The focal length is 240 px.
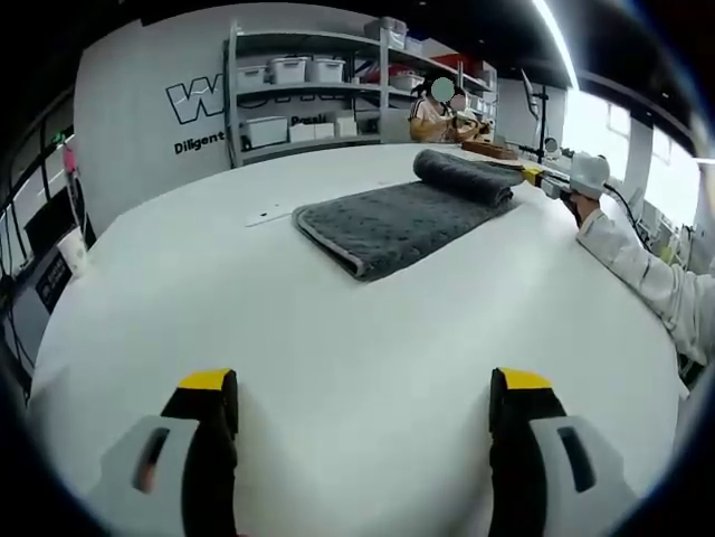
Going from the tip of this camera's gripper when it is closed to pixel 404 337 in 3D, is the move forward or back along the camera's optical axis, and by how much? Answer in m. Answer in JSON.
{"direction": "forward", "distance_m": 0.024}

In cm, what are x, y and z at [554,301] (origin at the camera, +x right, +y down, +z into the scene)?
(18.1, 3.2, 16.5)

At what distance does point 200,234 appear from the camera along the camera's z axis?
28.2 cm

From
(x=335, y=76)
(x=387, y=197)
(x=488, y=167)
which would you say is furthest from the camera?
(x=335, y=76)

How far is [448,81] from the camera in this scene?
109.8cm

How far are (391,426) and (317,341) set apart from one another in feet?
0.23

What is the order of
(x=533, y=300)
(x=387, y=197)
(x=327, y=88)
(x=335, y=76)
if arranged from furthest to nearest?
(x=327, y=88) > (x=335, y=76) > (x=387, y=197) > (x=533, y=300)

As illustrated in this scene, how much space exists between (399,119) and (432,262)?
5.518 ft

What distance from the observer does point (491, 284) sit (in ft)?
0.62

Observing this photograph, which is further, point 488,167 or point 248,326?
point 488,167

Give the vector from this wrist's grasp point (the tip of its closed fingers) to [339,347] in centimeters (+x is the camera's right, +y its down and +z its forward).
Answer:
(-1.2, 0.0, 1.8)

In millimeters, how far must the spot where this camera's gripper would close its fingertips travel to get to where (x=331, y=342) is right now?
27

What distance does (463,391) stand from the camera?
113 millimetres

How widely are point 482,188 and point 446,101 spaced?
4.511ft

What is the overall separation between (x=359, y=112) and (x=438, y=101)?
5.407 feet

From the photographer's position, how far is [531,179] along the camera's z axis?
1.165 ft

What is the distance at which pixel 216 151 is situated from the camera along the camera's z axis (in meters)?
1.85

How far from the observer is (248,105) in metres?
1.80

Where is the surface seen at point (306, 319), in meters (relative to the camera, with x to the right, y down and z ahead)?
(-0.039, 0.036, 0.161)

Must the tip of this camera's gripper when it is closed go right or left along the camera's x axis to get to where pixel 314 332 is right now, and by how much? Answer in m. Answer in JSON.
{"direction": "left", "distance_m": 0.029}

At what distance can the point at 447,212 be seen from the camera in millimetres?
294

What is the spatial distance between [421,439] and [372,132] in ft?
10.45

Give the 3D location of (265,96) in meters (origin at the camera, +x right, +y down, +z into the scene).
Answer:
(-1.012, -1.789, 1.842)

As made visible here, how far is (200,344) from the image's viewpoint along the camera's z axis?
13.6 cm

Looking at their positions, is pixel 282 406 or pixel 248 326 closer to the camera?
pixel 282 406

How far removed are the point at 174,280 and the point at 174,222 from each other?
0.758ft

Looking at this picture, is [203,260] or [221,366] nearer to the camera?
[221,366]
